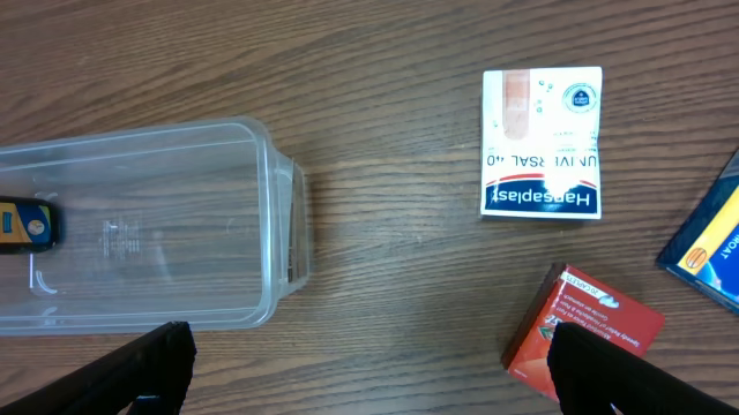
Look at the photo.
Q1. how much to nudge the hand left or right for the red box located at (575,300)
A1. Maybe 5.5 in to the right.

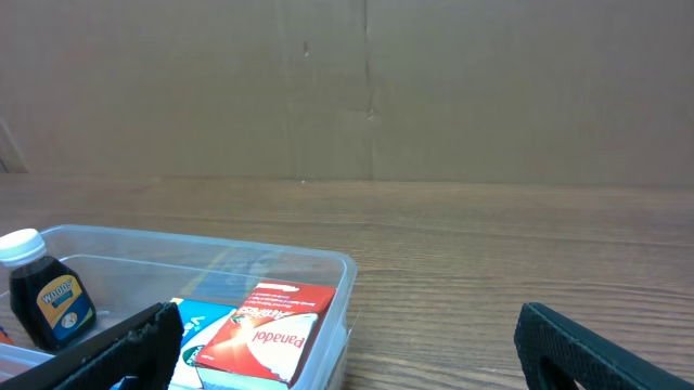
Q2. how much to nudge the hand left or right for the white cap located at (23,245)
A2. Maybe 10.8 in to the left.

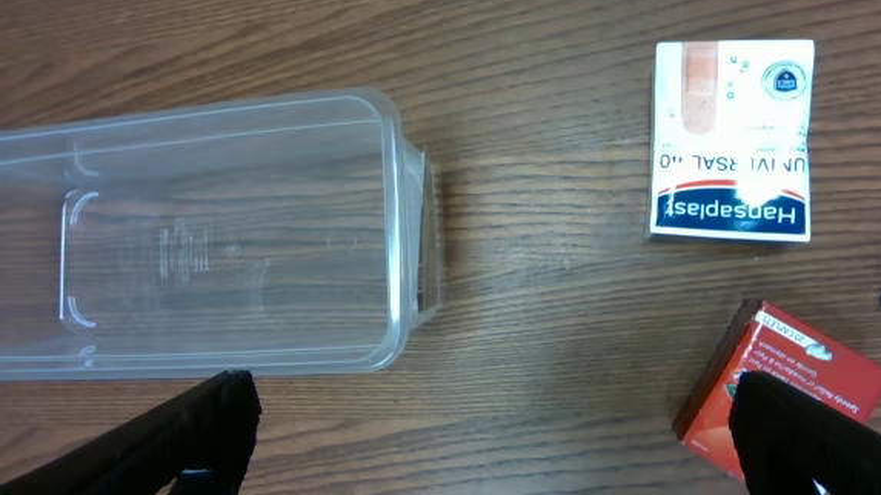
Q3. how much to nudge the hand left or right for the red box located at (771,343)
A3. Maybe 5.7 in to the right.

